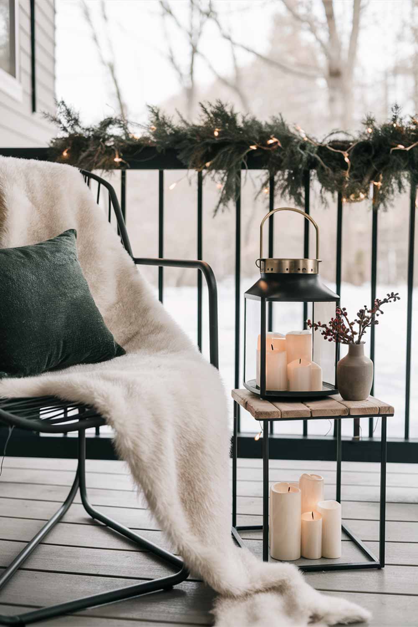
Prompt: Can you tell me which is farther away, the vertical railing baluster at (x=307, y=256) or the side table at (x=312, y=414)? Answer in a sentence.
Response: Between the vertical railing baluster at (x=307, y=256) and the side table at (x=312, y=414), the greater distance from the camera belongs to the vertical railing baluster.

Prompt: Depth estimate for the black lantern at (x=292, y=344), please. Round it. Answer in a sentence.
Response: The distance between the lens and the black lantern at (x=292, y=344) is 219 centimeters.

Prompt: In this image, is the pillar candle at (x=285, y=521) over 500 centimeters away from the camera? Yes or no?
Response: No.

